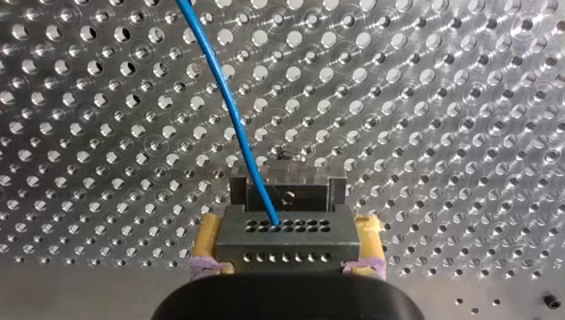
the spot at pixel (140,220) vs the spot at pixel (115,54) nearer camera = spot at pixel (115,54)
